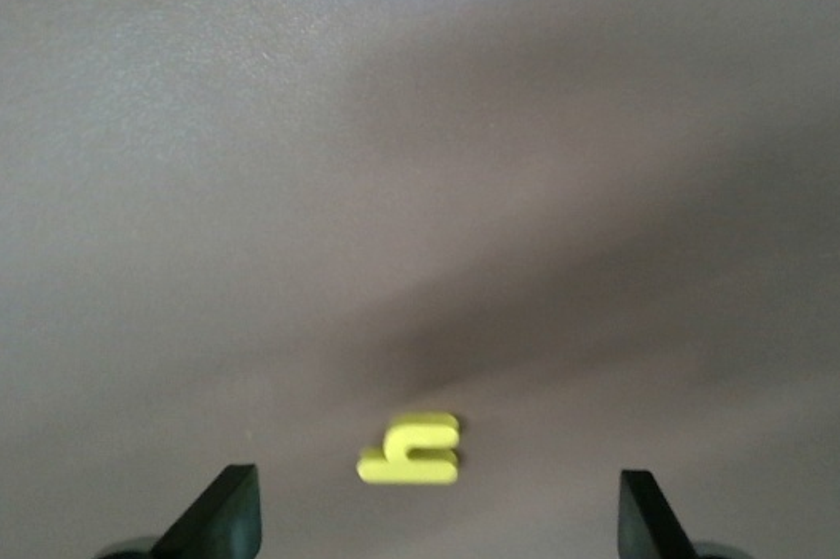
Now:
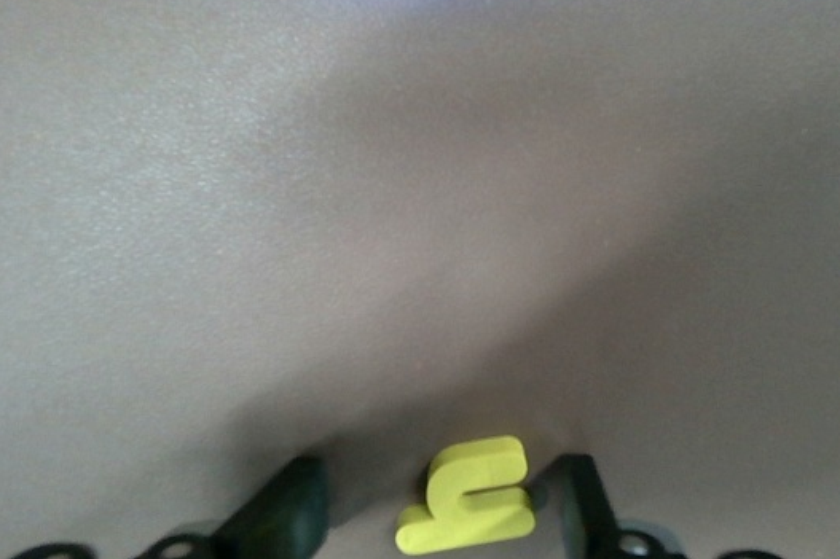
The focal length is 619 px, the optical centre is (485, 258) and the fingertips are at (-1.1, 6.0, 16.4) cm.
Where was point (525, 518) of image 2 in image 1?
[451, 471]
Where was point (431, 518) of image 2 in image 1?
[384, 459]
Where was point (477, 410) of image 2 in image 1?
[428, 386]
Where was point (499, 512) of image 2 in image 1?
[434, 465]
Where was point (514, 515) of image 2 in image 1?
[443, 468]
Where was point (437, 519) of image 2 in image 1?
[389, 462]
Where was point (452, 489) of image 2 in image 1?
[402, 444]
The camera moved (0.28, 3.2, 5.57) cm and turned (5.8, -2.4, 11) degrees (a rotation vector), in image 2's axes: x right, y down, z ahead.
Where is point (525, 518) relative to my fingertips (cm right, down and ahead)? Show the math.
In image 1: (451, 471)
Lens distortion: small
Without the rotation = (451, 471) rotated by (-5.8, 2.4, -11) degrees = (525, 544)
Parallax in y = 544 - 518 = 26 px
Pixels from centre = 544 - 258 = 286 px
Depth = (focal length · move down - pixels from centre · move ahead) / parallax = (619 · 3.2 - 286 · 5.57) / 26 = (1980.8 - 1593.02) / 26 = 387.78 / 26 = 14.9 cm
Right of the camera = (x - centre x) · depth / focal length = (525 - 485) · 14.9 / 619 = 1.0 cm
Down from the camera = (y - centre y) · depth / focal length = (518 - 258) · 14.9 / 619 = 6.3 cm
Offset = (right, down, depth) - fingertips = (1.0, 6.3, 14.9) - (-1.1, 6.0, 16.4) = (2.1, 0.3, -1.5) cm
Between the fingers? maybe
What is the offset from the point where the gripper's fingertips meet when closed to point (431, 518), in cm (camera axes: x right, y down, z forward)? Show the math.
In image 1: (384, 459)
Lens distortion: small
Without the rotation = (384, 459) rotated by (-5.8, 2.4, -11) degrees = (454, 543)
Parallax in y = 543 - 518 = 25 px
Pixels from centre = 543 - 258 = 285 px
Depth = (focal length · move down - pixels from centre · move ahead) / parallax = (619 · 3.2 - 285 · 5.57) / 25 = (1980.8 - 1587.45) / 25 = 393.35 / 25 = 15.7 cm
Right of the camera = (x - centre x) · depth / focal length = (431 - 485) · 15.7 / 619 = -1.4 cm
Down from the camera = (y - centre y) · depth / focal length = (518 - 258) · 15.7 / 619 = 6.6 cm
Offset = (right, down, depth) - fingertips = (-1.4, 6.6, 15.7) - (-1.1, 6.0, 16.4) = (-0.3, 0.6, -0.7) cm
Between the fingers? yes
